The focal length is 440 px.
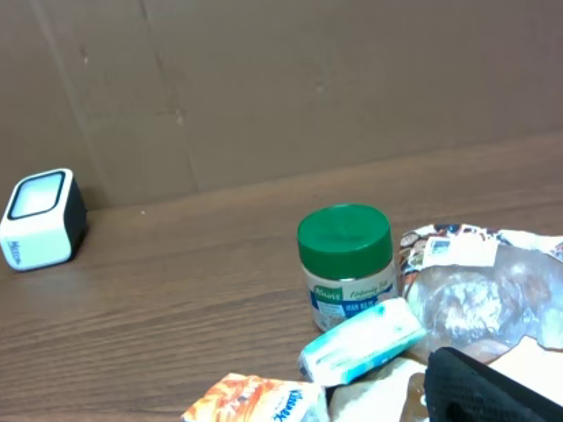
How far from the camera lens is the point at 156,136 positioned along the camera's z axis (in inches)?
24.03

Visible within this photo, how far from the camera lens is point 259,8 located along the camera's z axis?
528 millimetres

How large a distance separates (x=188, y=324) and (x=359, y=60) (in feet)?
1.230

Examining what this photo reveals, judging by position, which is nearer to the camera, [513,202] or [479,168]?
[513,202]

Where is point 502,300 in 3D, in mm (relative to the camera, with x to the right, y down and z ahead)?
(142, 58, 313)

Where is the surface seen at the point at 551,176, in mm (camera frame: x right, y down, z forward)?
(276, -36, 501)

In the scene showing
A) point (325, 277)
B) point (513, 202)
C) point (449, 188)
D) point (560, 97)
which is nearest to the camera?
point (325, 277)

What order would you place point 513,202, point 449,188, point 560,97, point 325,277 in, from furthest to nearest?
point 560,97
point 449,188
point 513,202
point 325,277

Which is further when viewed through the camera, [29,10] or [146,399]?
[29,10]

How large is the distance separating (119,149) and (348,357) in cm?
47.7

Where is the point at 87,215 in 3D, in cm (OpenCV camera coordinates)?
(-29.8, 0.7, 64.7)

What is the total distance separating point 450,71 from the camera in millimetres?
562

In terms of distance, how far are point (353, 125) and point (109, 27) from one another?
1.118 feet

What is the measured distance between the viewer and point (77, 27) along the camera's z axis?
21.23 inches

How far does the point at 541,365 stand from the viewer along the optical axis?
0.877ft

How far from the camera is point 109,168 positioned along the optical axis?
0.635 m

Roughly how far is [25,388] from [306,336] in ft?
0.785

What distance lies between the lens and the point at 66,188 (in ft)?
1.804

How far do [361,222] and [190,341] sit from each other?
0.173 metres

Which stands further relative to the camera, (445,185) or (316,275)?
(445,185)

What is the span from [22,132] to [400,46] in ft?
1.758

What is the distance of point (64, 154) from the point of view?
2.059 feet

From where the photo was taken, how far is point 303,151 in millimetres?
615
